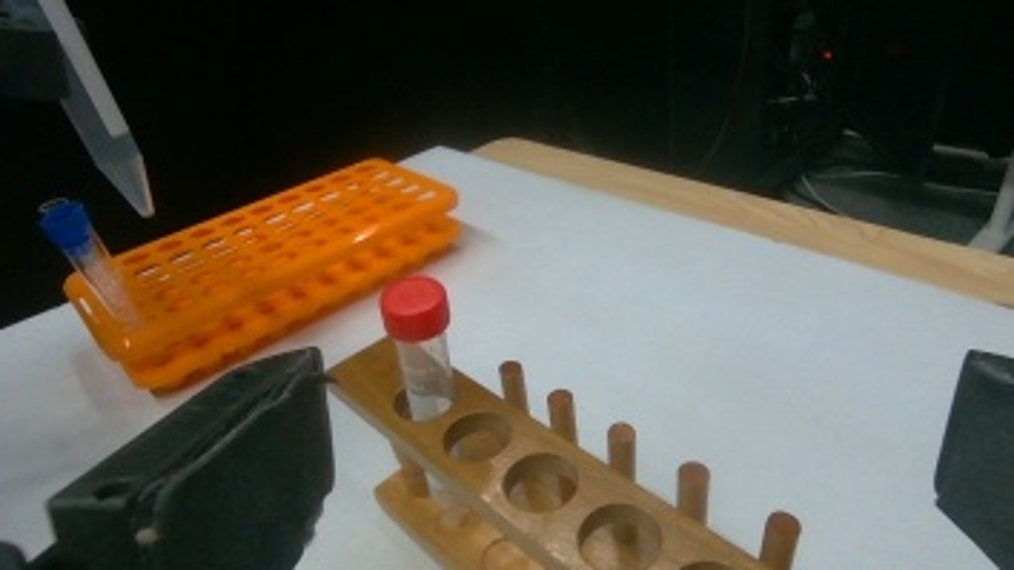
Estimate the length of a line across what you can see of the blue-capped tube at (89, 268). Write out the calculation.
Real size ~ 6.7 cm
Edge pixels: (54, 201), (117, 320)
Size in the image = sqrt((117 - 54)**2 + (320 - 201)**2) = 135 px
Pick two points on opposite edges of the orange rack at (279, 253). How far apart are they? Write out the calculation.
Real size ~ 24.1 cm
Edge pixels: (88, 326), (458, 223)
Size in the image = sqrt((458 - 88)**2 + (326 - 223)**2) = 384 px
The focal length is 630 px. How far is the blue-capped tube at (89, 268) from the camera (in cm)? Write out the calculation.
Depth = focal length * real size / size in the image = 630 * 6.7 / 135 = 31.3 cm
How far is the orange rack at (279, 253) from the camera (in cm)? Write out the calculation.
Depth = focal length * real size / size in the image = 630 * 24.1 / 384 = 39.5 cm
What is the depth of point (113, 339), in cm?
34.3
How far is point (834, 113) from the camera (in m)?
1.981
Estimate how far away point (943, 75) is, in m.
1.415
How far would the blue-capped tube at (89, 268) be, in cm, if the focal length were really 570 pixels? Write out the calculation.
Depth = focal length * real size / size in the image = 570 * 6.7 / 135 = 28.3 cm
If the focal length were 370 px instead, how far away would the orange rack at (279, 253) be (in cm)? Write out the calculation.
Depth = focal length * real size / size in the image = 370 * 24.1 / 384 = 23.2 cm
